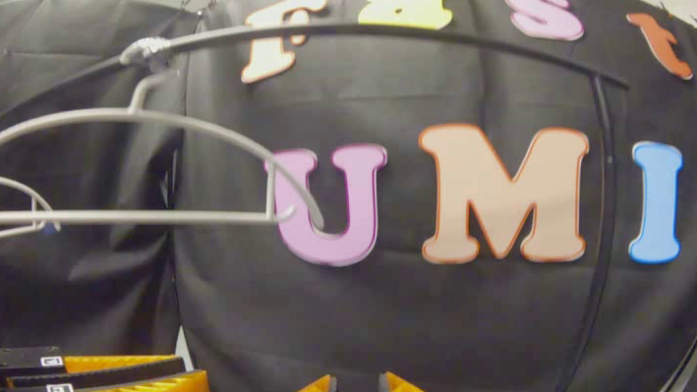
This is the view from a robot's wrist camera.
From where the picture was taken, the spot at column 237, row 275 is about 743 mm away.
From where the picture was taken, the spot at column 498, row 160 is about 553 mm away.
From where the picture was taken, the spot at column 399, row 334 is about 612 mm away.
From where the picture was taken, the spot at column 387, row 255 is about 634 mm away.
